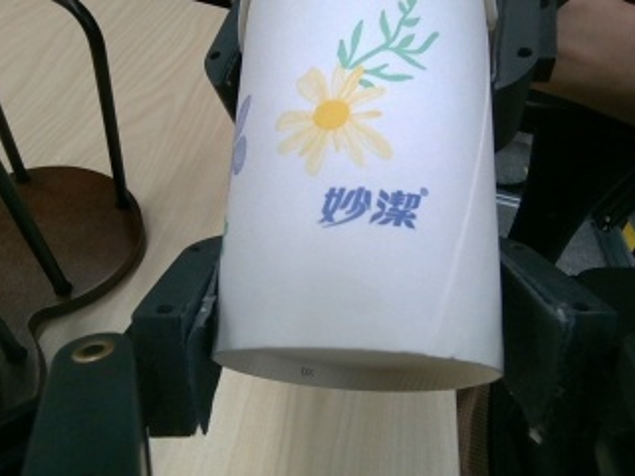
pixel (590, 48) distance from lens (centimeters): 28
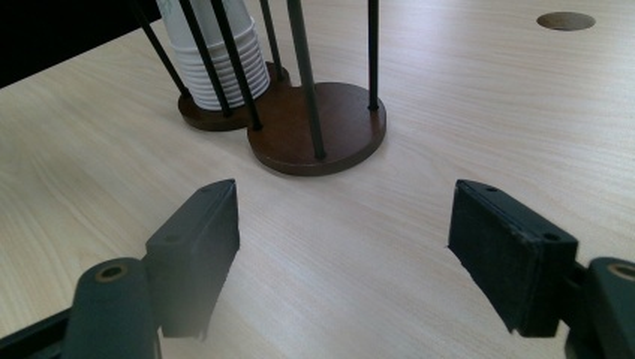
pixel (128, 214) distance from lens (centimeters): 22
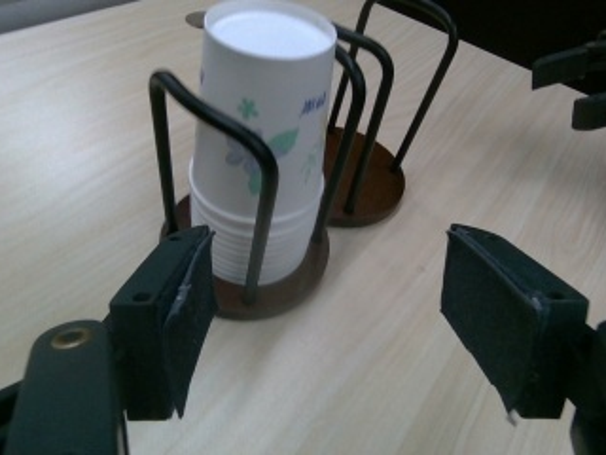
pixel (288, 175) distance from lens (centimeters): 19
